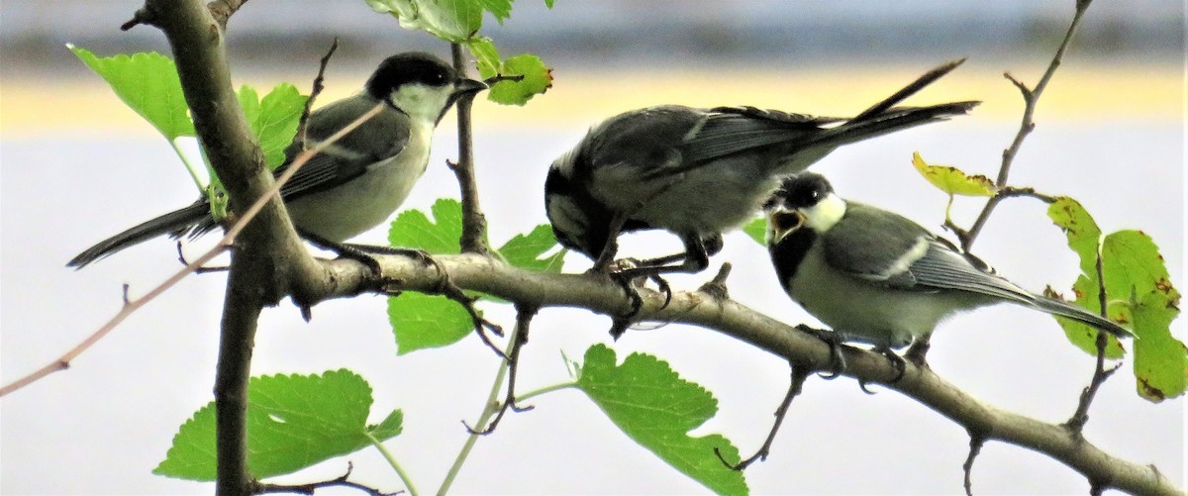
- distance the point at (x=875, y=319) to the bare twig at (x=465, y=171): 26 centimeters.
- viewer distance to the serrated green leaf at (x=281, y=425): 47 centimeters.
- the bare twig at (x=465, y=171) camera distance: 50 centimeters.
- the bird with raised tail at (x=701, y=171) range from camera: 61 centimeters.
- spatial distance the serrated green leaf at (x=281, y=425) to the point at (x=303, y=279): 6 centimeters.
- closer one (the point at (x=423, y=272), the point at (x=900, y=243)): The point at (x=423, y=272).
- the point at (x=303, y=279) depth from viewpoint: 41 centimeters.
